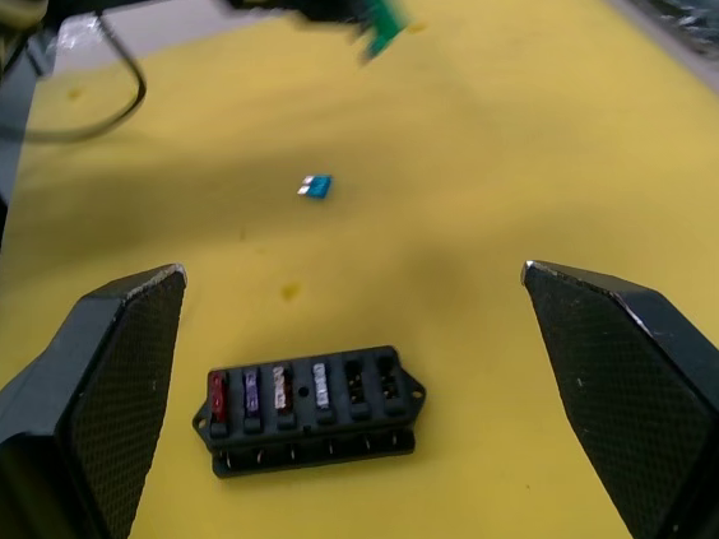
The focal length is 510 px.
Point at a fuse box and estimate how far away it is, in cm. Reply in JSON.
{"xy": [314, 409], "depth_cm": 21.4}
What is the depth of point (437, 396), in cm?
23.9
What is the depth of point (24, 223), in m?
0.34
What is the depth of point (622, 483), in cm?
7.3
